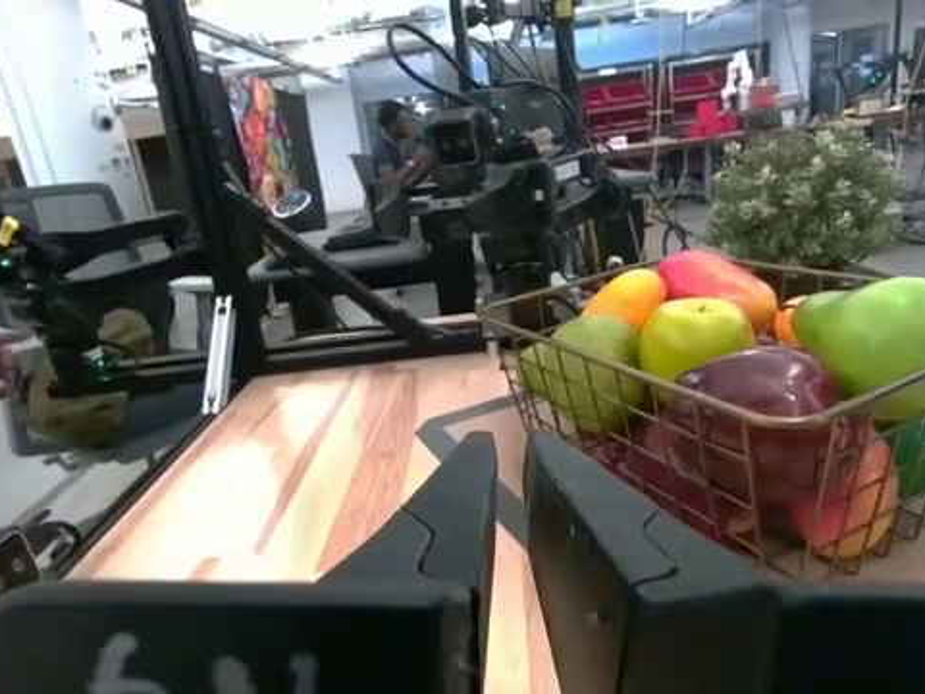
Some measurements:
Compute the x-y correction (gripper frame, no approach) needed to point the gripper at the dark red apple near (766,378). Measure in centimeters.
Move 14 centimeters right and 6 centimeters down.
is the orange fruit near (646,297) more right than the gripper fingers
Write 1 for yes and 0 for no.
1
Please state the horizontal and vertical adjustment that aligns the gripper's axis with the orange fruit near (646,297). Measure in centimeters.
Shift 12 centimeters right and 5 centimeters down.
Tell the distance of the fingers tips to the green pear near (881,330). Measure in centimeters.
28 centimeters away.
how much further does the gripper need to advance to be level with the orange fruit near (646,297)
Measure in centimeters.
Something like 30 centimeters.
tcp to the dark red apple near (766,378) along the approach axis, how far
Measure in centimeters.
Close to 18 centimeters.
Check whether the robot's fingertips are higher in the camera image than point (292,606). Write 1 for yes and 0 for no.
1.
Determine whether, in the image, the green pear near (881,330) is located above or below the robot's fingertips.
In the image, the green pear near (881,330) is above the robot's fingertips.
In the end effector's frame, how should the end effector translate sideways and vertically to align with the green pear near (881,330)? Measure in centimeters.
Move the gripper 20 centimeters right and 4 centimeters down.
